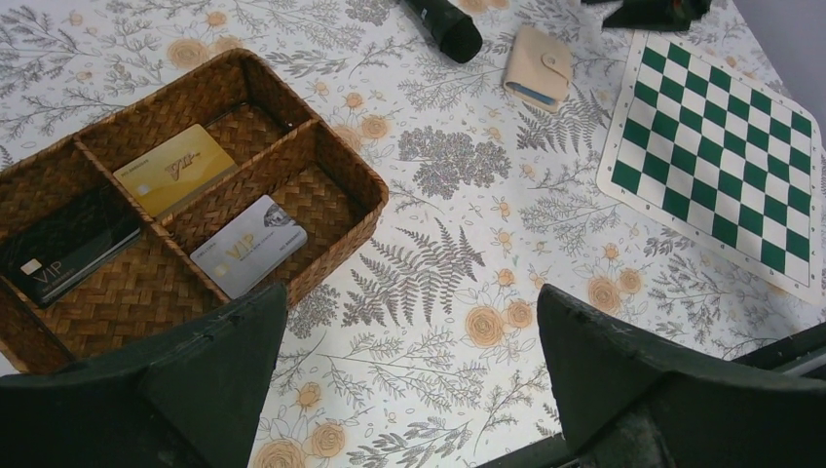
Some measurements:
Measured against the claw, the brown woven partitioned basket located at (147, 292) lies left.
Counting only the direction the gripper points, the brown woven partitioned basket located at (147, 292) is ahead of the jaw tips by 10.6 cm.
